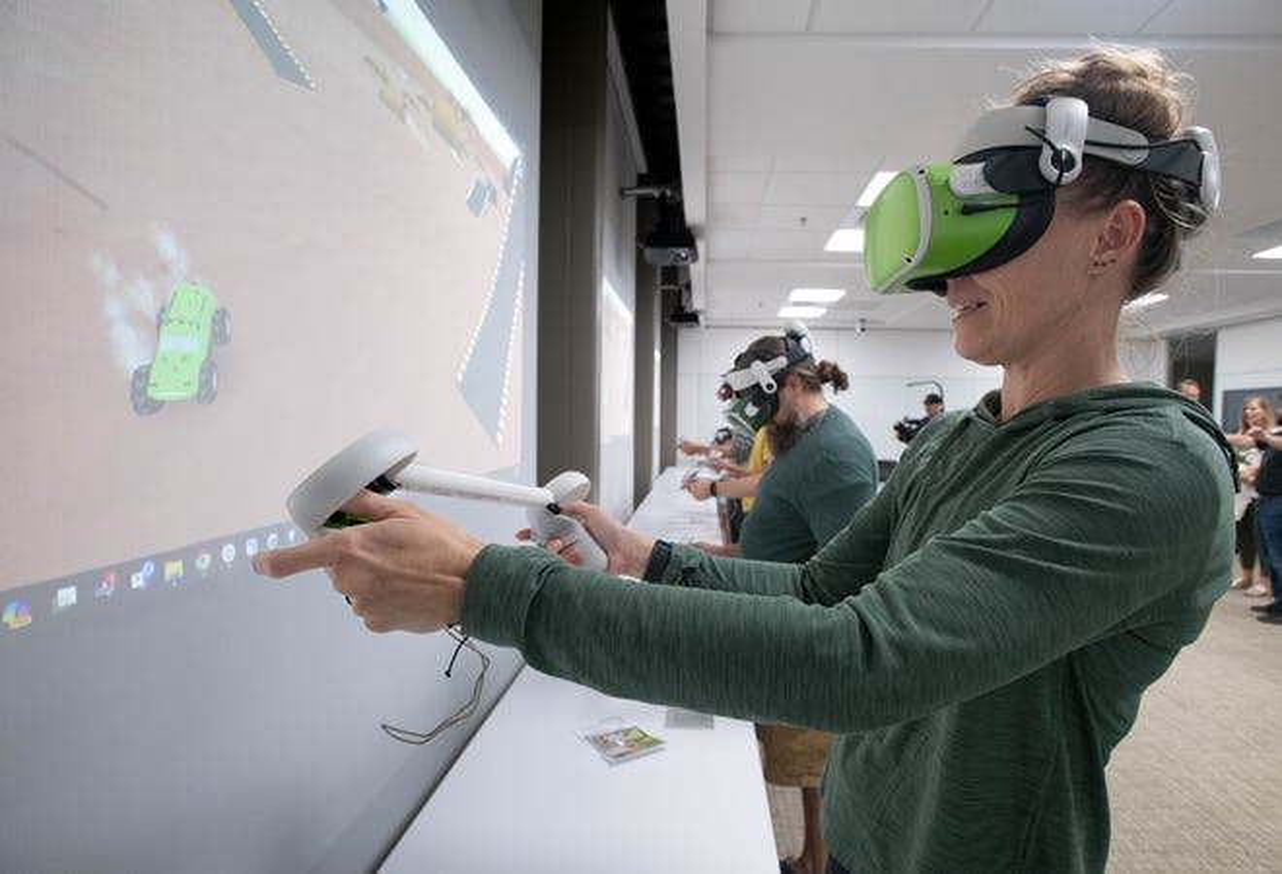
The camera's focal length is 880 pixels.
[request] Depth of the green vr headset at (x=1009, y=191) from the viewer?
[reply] 0.676 m
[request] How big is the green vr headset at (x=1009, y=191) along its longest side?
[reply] 0.280 m
